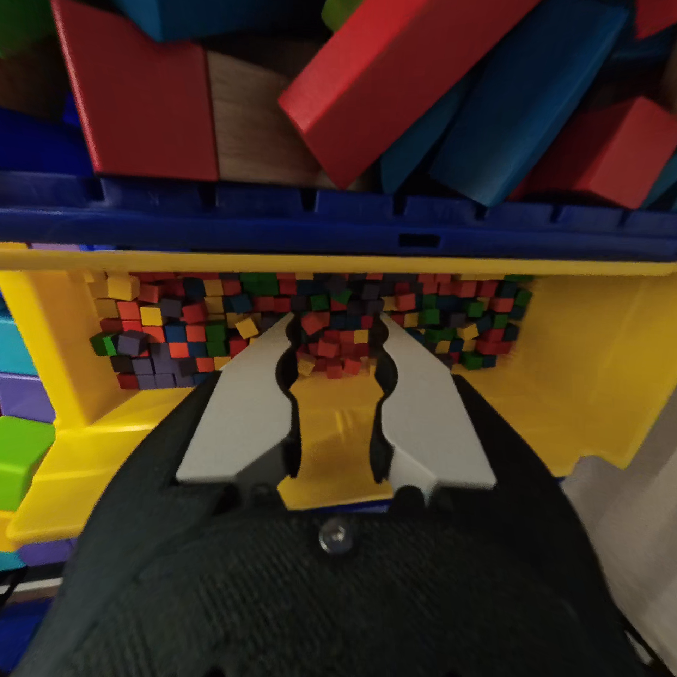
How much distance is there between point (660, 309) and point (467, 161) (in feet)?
0.38

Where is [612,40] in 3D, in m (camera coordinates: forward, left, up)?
(0.078, -0.075, 0.082)

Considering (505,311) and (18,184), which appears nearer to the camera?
(18,184)

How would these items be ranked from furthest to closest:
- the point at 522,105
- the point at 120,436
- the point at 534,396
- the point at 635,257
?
the point at 534,396
the point at 120,436
the point at 635,257
the point at 522,105

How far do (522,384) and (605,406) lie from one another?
49 mm

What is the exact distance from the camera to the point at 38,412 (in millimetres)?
206

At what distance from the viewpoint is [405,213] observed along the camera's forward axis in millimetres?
101

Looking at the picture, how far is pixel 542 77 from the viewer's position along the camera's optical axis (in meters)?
0.09

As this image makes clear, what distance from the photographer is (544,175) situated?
120 millimetres

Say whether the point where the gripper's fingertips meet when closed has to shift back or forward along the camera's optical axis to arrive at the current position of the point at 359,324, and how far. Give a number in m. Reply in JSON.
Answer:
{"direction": "forward", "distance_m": 0.036}

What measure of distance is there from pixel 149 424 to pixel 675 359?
254mm

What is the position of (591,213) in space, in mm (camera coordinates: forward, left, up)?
(111, -99, 49)

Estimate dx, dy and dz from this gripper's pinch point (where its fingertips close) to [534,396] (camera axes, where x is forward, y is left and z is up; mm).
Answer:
(35, -129, -53)

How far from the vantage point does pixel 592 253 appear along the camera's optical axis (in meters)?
0.11

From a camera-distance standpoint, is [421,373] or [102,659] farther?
[421,373]

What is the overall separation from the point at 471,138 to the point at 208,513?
0.13 metres

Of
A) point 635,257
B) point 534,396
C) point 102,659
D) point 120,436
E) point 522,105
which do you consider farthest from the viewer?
point 534,396

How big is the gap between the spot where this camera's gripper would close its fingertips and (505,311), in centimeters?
11.9

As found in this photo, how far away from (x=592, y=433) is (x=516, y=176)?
0.483 ft

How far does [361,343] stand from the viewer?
0.20 meters

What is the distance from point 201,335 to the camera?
166mm

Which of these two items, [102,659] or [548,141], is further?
[548,141]

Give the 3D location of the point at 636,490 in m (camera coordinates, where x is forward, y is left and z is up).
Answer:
(0.258, -0.270, -0.138)

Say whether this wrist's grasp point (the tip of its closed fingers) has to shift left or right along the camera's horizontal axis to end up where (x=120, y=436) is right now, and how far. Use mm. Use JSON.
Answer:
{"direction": "left", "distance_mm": 112}

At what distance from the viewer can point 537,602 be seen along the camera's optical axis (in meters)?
0.04

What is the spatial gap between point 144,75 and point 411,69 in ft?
0.21

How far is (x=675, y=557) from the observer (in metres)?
0.23
